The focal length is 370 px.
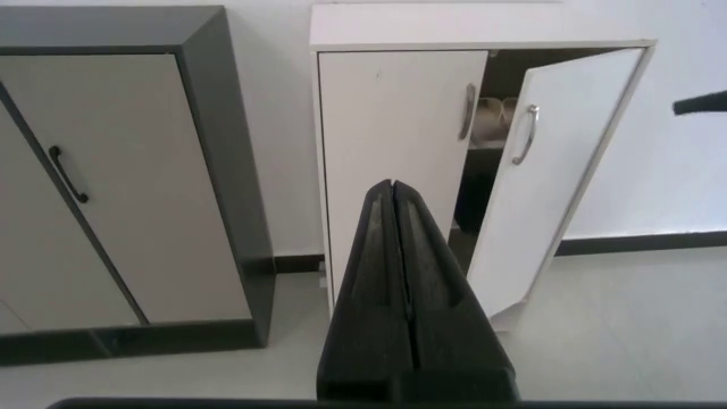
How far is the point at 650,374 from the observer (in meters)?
0.925

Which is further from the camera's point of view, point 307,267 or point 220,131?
point 307,267

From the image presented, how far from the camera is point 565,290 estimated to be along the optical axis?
106.6cm

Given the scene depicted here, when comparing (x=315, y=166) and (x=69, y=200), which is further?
(x=315, y=166)

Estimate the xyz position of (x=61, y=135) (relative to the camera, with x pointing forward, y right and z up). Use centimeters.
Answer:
(52.8, -42.1, 10.3)

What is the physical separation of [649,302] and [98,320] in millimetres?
1393

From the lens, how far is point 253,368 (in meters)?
0.902

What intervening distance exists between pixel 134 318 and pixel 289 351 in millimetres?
352

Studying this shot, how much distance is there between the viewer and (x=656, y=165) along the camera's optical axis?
1.016 m

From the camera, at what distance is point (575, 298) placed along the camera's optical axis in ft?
3.447

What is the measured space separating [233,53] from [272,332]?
66.3 centimetres

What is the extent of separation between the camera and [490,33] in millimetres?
529

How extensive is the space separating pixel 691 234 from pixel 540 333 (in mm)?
652

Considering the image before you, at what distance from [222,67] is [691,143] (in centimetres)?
116.4

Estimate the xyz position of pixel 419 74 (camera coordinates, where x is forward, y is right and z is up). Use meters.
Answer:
(0.512, 0.079, 0.183)

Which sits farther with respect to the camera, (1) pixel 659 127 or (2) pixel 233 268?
(1) pixel 659 127

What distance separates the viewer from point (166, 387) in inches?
34.07

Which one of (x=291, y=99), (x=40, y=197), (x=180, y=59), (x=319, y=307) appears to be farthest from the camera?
(x=319, y=307)

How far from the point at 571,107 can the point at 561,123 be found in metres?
0.026

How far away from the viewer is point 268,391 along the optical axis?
2.816 feet

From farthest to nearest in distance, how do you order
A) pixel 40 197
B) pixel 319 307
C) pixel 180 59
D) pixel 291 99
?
pixel 319 307
pixel 291 99
pixel 40 197
pixel 180 59

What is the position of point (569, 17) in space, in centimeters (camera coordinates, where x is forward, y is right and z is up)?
(62.0, 34.4, 31.7)

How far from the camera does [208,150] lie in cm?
55.4
